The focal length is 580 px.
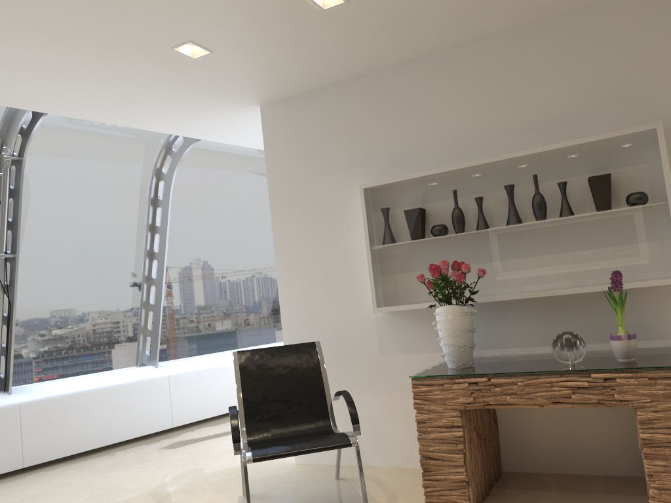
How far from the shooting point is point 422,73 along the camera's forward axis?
13.6 feet

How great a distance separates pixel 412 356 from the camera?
13.5 ft

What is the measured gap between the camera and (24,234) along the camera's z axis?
5554 mm

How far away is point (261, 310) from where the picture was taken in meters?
8.02

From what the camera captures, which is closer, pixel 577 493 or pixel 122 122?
pixel 577 493

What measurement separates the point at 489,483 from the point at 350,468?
114cm

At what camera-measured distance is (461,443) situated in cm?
318

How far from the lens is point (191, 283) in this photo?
708cm

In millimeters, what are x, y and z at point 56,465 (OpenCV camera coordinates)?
(-2592, 1984, 5390)

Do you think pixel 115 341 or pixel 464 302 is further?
pixel 115 341

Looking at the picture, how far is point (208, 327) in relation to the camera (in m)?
7.37

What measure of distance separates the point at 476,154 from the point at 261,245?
440 centimetres

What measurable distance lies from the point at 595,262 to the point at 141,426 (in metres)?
4.77

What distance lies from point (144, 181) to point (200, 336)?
2.08 meters

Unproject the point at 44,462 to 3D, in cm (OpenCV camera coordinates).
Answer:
(-266, 193, 532)

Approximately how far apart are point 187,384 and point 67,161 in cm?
271

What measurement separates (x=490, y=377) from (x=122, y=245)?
4.56 metres

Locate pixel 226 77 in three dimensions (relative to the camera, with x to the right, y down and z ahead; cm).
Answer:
(-78, -125, 417)

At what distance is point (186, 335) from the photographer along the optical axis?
7.14 metres

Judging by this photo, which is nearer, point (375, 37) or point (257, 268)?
point (375, 37)

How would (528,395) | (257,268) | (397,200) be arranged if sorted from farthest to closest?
(257,268)
(397,200)
(528,395)

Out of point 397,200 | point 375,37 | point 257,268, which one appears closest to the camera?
point 375,37

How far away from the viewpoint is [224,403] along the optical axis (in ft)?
22.6
